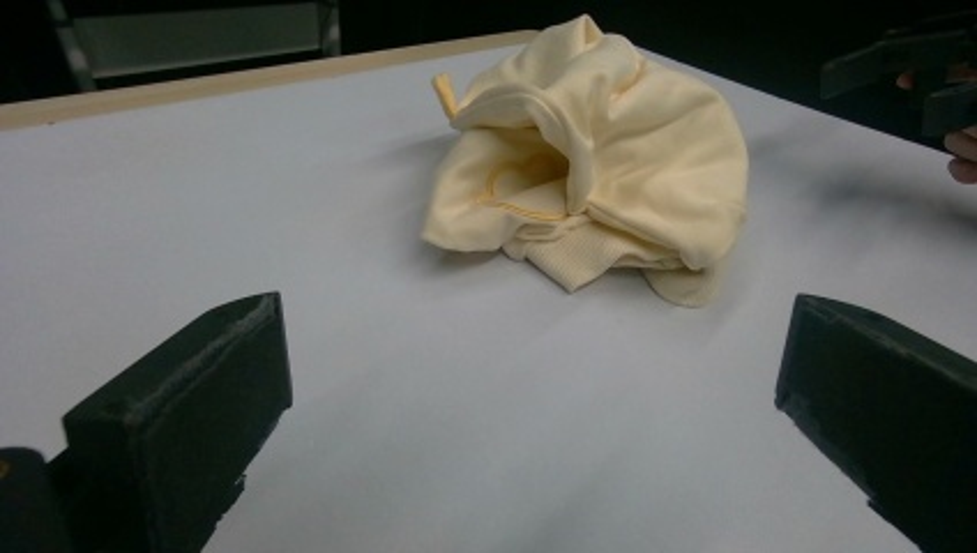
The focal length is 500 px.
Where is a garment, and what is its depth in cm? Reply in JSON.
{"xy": [593, 162], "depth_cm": 22.9}
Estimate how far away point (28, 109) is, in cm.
36.2
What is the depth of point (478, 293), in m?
0.241
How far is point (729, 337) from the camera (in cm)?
23.9
